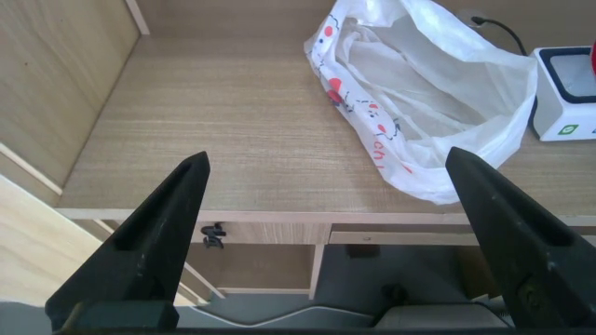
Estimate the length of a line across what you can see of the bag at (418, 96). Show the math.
True span ~ 28.5 cm
Opposite edges: (313, 37), (514, 151)
Apparent span = sqrt((514 - 313)**2 + (151 - 37)**2) = 231 px
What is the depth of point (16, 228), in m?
0.388
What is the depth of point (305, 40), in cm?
50.2
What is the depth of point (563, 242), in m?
0.079
